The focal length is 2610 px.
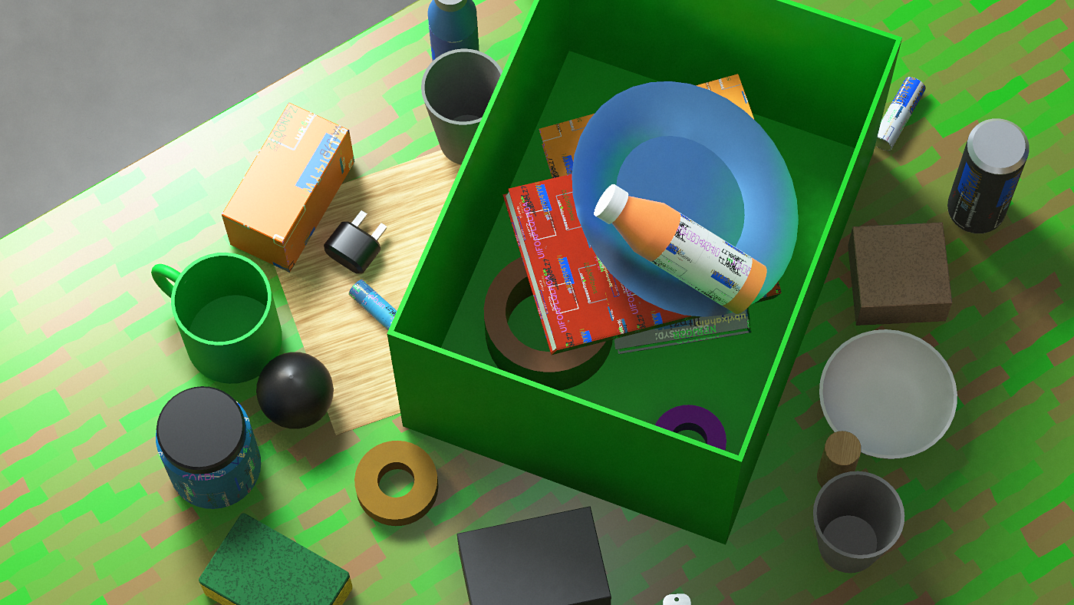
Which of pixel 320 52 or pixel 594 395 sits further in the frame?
pixel 320 52

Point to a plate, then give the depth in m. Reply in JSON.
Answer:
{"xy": [687, 174], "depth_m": 2.209}

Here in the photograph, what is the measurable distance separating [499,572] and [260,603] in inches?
8.00

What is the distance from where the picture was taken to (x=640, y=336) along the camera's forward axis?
7.367 feet

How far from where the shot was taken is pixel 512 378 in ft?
6.791

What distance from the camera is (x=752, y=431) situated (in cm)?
205.1

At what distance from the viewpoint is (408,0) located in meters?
3.375

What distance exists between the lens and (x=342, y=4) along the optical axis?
3.374 m

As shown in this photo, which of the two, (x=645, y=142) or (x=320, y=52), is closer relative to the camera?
(x=645, y=142)

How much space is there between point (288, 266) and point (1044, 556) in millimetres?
708

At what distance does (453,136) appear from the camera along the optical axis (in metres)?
2.313

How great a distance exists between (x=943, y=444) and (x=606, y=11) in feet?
1.587

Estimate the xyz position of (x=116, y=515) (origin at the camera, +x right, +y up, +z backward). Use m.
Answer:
(-0.363, -0.184, -2.261)

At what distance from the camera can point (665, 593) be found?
7.315ft

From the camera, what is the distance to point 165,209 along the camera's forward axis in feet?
7.777

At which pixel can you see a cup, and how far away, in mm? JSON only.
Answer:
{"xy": [857, 520], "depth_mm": 2248}

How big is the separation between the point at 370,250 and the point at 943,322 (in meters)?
0.513

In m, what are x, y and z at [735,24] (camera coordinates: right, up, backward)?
(0.171, 0.240, -2.260)

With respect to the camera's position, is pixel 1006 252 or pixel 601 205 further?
pixel 1006 252
